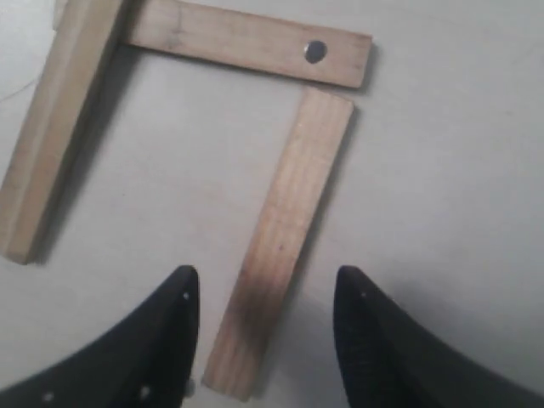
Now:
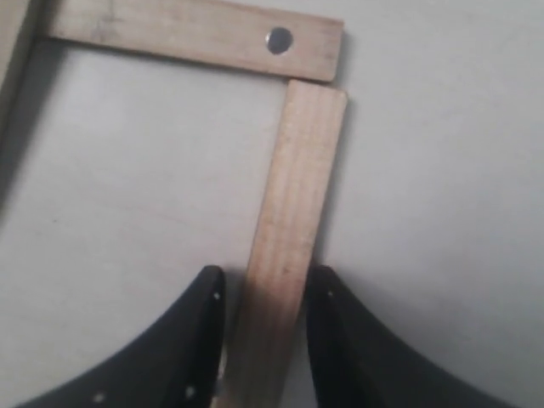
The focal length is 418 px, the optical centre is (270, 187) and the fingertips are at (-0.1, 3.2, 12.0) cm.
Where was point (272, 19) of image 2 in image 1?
[310, 33]
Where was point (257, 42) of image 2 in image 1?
[296, 53]
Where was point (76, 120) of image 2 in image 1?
[144, 113]
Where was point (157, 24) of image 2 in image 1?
[215, 36]
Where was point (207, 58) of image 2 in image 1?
[254, 65]
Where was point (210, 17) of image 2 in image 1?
[259, 31]
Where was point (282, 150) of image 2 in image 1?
[292, 145]
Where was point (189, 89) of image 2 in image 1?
[234, 90]
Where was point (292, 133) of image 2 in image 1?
[302, 132]
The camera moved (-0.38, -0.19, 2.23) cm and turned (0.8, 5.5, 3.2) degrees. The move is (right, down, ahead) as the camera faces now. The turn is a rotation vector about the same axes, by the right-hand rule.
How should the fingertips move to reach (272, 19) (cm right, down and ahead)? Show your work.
Match in image 1: (310, 33)
Lens distortion: small
With the camera's turn undone = (310, 33) rotated by (-0.8, -5.5, -3.2) degrees = (261, 39)
Parallax in y = 39 − 19 = 20 px
Pixels from centre = 39 − 187 = -148 px
Depth = (focal length × move down − pixels from centre × move ahead) / parallax = (418 × (-0.19) − (-148) × 2.23) / 20 = (-79.42 − (-330.04)) / 20 = 250.62 / 20 = 12.5 cm
Right of the camera = (x − centre x) × depth / focal length = (272 − 270) × 12.5 / 418 = 0.1 cm
Down from the camera = (y − centre y) × depth / focal length = (19 − 187) × 12.5 / 418 = -5.0 cm
From the fingertips = (right, down, depth) − fingertips = (0.1, -5.0, 12.5) − (-0.1, 3.2, 12.0) = (0.2, -8.2, 0.5) cm
Would the fingertips close on that exact spot? no
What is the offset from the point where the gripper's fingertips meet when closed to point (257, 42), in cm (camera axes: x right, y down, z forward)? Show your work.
Match in image 1: (296, 53)
Lens distortion: small
With the camera's turn undone = (296, 53) rotated by (-0.8, -5.5, -3.2) degrees = (249, 59)
Parallax in y = 59 − 42 = 17 px
Pixels from centre = 59 − 187 = -128 px
Depth = (focal length × move down − pixels from centre × move ahead) / parallax = (418 × (-0.19) − (-128) × 2.23) / 17 = (-79.42 − (-285.44)) / 17 = 206.02 / 17 = 12.1 cm
Right of the camera = (x − centre x) × depth / focal length = (257 − 270) × 12.1 / 418 = -0.4 cm
Down from the camera = (y − centre y) × depth / focal length = (42 − 187) × 12.1 / 418 = -4.2 cm
From the fingertips = (right, down, depth) − fingertips = (-0.4, -4.2, 12.1) − (-0.1, 3.2, 12.0) = (-0.3, -7.4, 0.1) cm
Would the fingertips close on that exact spot? no
